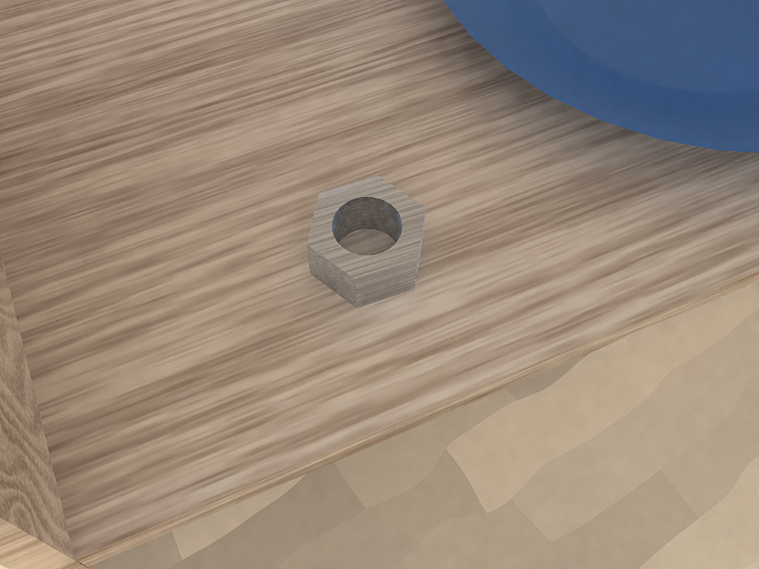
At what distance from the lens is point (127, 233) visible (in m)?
0.25

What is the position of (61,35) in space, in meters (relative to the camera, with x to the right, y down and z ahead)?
(-0.117, -0.091, 0.289)

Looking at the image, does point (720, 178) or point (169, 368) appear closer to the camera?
point (169, 368)

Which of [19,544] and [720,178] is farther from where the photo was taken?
[720,178]

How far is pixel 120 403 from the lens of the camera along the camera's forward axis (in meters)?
0.22

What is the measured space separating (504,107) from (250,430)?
0.14m

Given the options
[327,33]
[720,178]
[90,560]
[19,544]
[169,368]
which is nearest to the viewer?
[19,544]

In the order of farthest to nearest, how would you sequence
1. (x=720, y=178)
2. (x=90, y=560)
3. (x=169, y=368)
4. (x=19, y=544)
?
1. (x=720, y=178)
2. (x=169, y=368)
3. (x=90, y=560)
4. (x=19, y=544)

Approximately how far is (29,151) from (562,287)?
0.590 ft

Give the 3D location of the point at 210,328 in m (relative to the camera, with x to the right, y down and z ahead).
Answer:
(-0.050, 0.013, 0.230)

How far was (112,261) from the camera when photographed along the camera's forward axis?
0.791 feet

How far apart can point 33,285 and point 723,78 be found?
23.9 centimetres

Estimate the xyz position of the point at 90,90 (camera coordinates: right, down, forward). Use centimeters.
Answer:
(-10.1, -6.8, 27.6)

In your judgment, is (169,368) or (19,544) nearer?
(19,544)

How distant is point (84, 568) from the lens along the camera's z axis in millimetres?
205

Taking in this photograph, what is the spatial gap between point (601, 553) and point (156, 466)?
4.76 inches

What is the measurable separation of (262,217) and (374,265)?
0.05 m

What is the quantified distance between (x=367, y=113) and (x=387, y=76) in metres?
0.02

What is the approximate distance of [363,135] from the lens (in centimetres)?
26.7

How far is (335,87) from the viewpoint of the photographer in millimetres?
277

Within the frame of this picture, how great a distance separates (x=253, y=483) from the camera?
20.7 cm

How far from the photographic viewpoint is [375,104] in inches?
10.77

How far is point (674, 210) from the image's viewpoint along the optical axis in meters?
0.25
